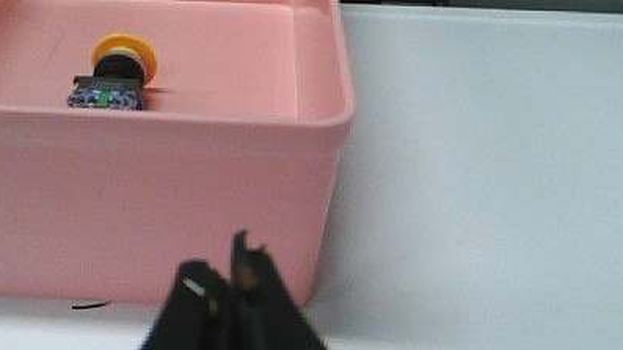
Laterally, the pink bin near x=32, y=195 lies away from the gripper tips by three inches to the left.
Relative to the gripper, the button is on the left.
The forward offset of the pink bin from the gripper's fingertips along the approach axis is six inches.
Ignoring sideways offset, the button is ahead of the fingertips along the gripper's pointing direction by twelve inches.
